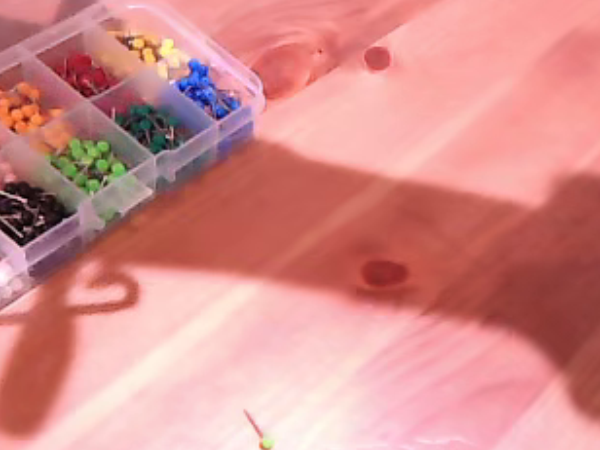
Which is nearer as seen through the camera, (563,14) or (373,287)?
(373,287)

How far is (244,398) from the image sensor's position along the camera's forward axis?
0.839ft

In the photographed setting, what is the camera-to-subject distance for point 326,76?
0.341 m

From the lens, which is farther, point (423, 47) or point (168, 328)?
point (423, 47)

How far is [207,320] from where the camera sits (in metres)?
0.269

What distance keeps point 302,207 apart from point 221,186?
0.092ft

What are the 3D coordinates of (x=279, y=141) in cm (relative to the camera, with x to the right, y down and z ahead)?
(-0.7, -2.9, 31.8)

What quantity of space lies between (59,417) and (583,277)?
17.7 centimetres

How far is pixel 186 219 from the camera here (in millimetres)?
291

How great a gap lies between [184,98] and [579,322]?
15.1cm

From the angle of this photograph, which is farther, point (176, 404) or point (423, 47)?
point (423, 47)

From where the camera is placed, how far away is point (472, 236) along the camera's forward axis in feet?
0.999

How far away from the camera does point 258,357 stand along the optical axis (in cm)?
26.4

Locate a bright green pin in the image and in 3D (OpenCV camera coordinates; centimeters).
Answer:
(263,439), at (-1.0, 6.1, 24.9)

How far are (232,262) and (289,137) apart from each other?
2.30 inches

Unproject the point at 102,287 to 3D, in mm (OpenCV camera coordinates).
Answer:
(-59, 19, 272)

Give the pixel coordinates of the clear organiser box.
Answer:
(244,100)

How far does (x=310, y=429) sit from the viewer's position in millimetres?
253

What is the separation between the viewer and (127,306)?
0.881 ft
